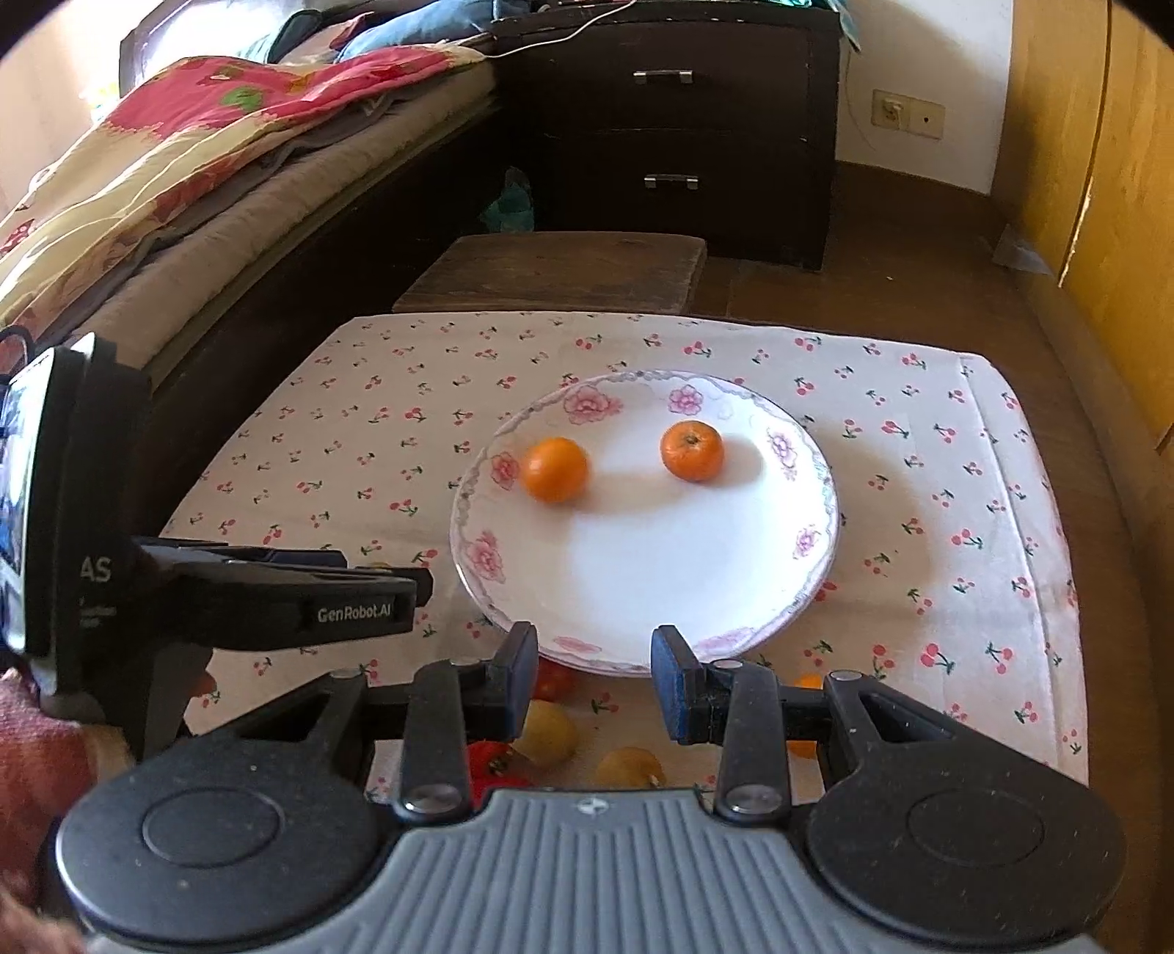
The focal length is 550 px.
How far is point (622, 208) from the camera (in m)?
0.888
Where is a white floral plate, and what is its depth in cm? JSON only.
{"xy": [727, 558], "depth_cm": 26.3}
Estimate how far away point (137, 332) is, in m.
0.307
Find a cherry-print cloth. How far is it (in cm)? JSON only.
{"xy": [947, 594], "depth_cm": 22.9}
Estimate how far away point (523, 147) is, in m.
0.826
